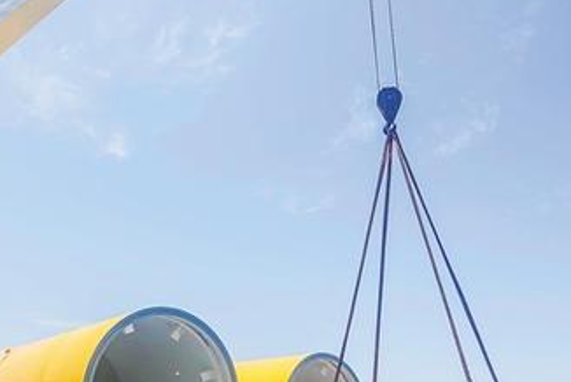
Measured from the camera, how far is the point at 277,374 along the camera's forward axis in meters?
15.7

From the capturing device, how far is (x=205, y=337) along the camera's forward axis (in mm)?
11280

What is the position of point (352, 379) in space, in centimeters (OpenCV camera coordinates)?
(176, 512, 1638)

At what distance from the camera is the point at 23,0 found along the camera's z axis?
15851 mm

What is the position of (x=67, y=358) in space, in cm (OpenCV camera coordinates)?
(-388, 297, 1015)

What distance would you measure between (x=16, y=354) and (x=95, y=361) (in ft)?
15.3

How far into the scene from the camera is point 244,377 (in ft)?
54.6

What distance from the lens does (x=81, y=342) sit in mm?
10233

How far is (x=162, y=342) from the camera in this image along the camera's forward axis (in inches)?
475

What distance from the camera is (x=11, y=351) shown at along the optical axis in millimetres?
13767

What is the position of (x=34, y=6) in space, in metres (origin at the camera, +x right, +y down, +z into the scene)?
(-6.76, -4.90, 16.06)

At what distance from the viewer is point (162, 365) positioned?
12.3 m

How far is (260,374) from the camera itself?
16237mm
